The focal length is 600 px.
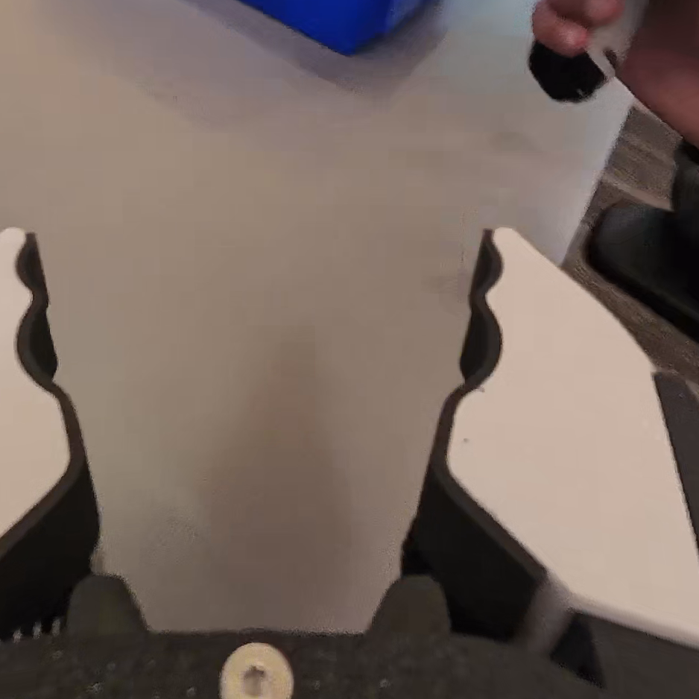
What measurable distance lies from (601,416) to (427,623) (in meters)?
0.039

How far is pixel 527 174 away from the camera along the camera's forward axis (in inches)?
13.30

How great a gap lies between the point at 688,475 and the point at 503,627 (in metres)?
0.028

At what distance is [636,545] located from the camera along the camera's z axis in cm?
7.2

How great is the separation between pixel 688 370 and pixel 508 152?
116.0 centimetres

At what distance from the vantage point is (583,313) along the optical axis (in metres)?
0.103

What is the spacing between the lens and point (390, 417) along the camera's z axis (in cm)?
23.2

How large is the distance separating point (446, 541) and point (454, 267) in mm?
217

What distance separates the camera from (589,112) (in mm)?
391

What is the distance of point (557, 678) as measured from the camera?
0.186ft

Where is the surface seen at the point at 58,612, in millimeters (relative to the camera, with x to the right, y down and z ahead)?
(-79, 69, 163)

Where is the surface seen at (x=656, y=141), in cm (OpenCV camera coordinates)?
(86.0, -61.2, 178.9)

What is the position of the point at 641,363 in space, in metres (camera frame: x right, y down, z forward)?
(0.041, 0.001, 0.095)

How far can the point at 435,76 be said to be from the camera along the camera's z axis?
368mm

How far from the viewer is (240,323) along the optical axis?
0.233 m

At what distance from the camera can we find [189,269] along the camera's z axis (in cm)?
23.9
